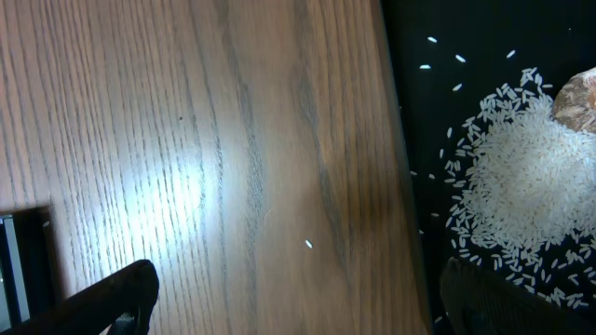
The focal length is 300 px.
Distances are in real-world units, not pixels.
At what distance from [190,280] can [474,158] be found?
207 mm

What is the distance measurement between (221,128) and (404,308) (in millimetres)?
174

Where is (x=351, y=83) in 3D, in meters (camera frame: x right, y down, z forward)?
(0.033, -0.056, 0.198)

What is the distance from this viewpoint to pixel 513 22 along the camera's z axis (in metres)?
0.191

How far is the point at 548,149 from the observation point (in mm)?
193

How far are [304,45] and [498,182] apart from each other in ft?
0.511

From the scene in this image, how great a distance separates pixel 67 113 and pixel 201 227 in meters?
0.119

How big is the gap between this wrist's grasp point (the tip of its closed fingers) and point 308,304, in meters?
0.126

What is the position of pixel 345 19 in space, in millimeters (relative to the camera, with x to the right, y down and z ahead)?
(30, -97, 196)

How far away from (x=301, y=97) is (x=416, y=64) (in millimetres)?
77

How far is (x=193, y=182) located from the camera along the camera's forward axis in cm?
20.4

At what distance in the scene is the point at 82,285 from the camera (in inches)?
8.23

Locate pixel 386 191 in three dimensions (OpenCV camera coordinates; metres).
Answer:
(0.057, 0.015, 0.201)

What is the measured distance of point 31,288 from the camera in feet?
0.648

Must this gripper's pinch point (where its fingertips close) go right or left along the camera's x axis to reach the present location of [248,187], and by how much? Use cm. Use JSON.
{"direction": "left", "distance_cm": 3.4}

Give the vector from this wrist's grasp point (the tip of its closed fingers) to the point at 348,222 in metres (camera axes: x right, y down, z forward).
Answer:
(0.033, 0.003, 0.107)

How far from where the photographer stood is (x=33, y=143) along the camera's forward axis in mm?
204

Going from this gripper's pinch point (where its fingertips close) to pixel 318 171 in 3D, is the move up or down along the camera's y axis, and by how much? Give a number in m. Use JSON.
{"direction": "up", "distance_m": 0.031}

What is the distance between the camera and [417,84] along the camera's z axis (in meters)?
0.194

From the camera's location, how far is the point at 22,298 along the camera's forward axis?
194 millimetres

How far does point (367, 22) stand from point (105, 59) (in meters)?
0.175

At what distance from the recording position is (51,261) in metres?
0.209
